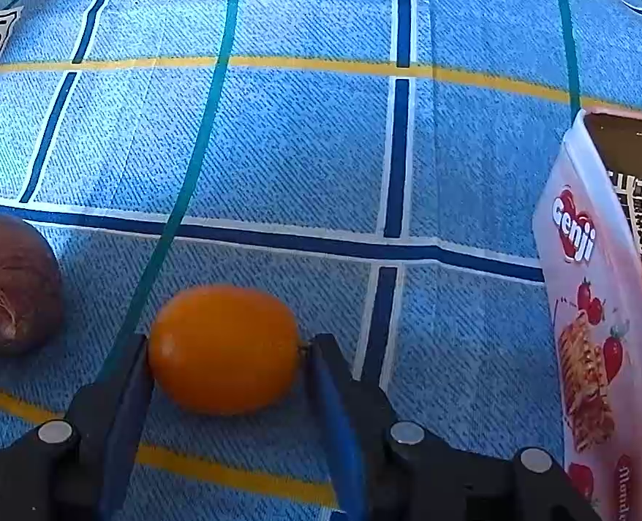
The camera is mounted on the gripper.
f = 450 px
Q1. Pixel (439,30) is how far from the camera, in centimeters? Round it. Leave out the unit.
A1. 17

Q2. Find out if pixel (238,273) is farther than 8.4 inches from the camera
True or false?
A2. False.

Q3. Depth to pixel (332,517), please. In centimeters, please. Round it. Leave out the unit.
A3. 10

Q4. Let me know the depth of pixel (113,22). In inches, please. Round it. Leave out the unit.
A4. 7

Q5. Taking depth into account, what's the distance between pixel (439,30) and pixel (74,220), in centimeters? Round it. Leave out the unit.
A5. 17

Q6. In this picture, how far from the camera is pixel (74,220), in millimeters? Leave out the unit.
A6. 159

